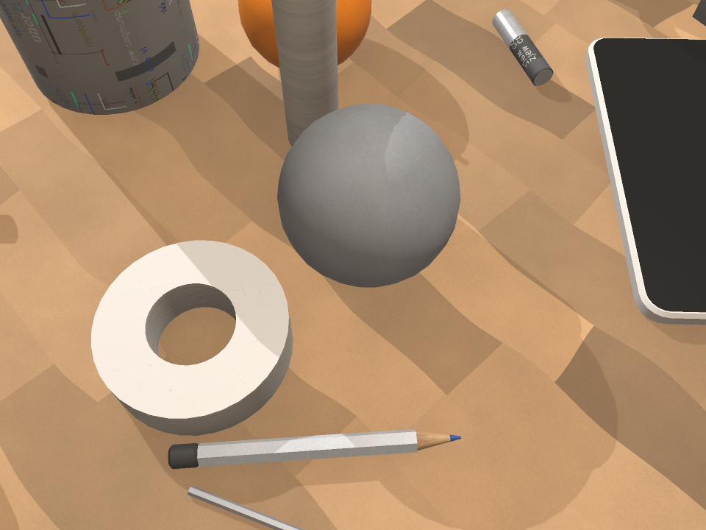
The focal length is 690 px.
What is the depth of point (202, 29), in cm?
34.8
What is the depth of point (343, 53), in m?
0.31
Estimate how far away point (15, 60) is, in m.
0.34
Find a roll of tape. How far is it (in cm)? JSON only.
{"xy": [172, 294], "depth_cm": 25.4}
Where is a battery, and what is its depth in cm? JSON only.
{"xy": [522, 48], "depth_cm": 32.8}
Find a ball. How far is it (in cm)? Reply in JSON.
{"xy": [368, 195], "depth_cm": 22.2}
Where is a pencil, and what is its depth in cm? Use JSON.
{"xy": [303, 447], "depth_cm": 23.4}
